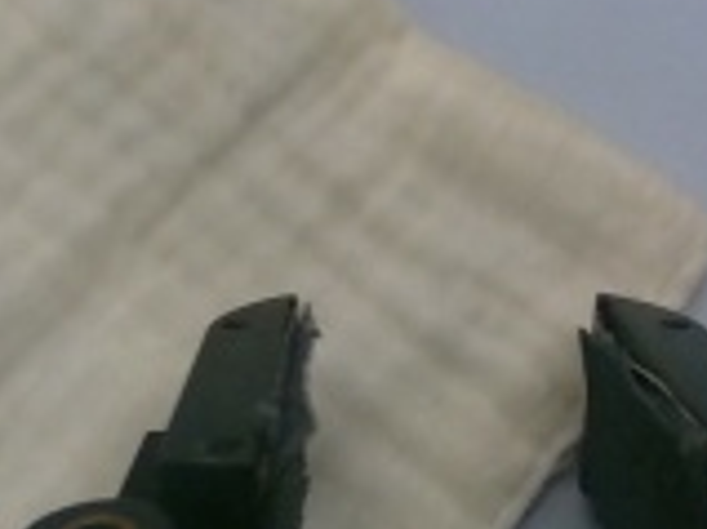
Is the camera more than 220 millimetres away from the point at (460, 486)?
No
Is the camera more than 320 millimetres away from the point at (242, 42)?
No
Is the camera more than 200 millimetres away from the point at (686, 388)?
No
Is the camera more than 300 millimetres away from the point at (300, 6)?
No
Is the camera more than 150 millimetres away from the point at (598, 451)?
No
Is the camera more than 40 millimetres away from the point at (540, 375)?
Yes
